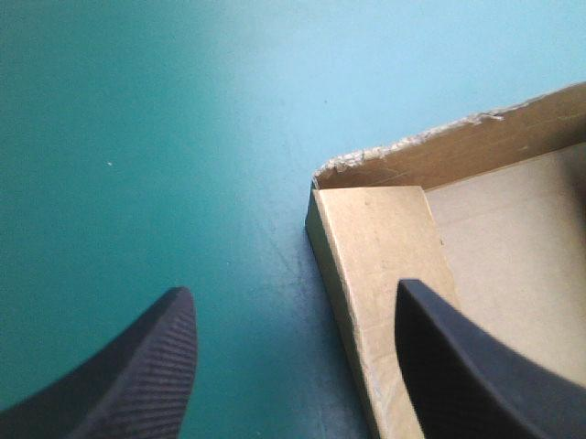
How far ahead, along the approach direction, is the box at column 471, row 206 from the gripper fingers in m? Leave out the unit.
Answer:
0.219
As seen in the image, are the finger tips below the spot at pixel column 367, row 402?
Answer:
no
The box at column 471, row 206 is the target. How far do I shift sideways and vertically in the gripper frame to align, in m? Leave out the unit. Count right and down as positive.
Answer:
(0.138, 0.057)
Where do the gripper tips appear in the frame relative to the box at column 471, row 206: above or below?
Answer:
below
